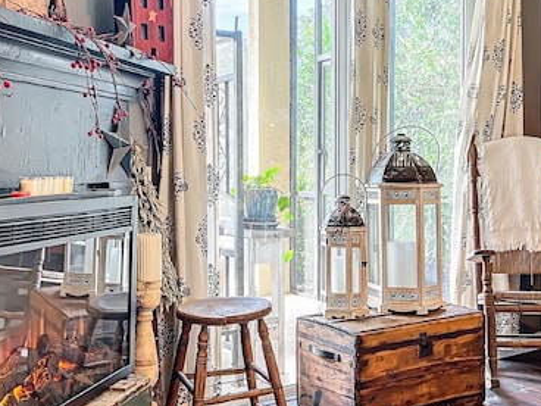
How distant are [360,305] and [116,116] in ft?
4.13

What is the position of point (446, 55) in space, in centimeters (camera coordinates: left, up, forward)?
(-96, 81, 384)

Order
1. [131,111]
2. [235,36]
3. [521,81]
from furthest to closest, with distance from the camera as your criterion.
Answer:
[521,81]
[235,36]
[131,111]

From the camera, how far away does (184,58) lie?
277 cm

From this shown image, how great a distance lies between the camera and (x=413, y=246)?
9.81 feet

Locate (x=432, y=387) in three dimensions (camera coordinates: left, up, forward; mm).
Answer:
(-665, -752, 2958)

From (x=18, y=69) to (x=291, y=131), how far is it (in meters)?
1.70

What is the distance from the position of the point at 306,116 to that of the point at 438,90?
2.76 feet

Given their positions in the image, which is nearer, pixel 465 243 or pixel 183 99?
pixel 183 99

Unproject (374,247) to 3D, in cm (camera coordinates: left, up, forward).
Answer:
(-49, -21, 341)

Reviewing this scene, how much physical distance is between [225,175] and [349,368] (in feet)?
3.30

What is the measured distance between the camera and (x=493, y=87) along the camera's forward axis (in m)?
3.73

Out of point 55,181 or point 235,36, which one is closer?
point 55,181

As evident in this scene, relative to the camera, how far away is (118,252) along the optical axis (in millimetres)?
2204

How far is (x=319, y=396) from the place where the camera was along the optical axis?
2.96 metres

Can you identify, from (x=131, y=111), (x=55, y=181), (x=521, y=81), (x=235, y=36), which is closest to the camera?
(x=55, y=181)

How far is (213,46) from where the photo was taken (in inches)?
112

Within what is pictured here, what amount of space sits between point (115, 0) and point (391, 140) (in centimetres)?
137

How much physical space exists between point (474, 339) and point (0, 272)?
206 cm

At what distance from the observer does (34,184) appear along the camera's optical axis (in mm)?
1929

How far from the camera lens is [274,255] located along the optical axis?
3.33 m

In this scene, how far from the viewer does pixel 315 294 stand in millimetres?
3466
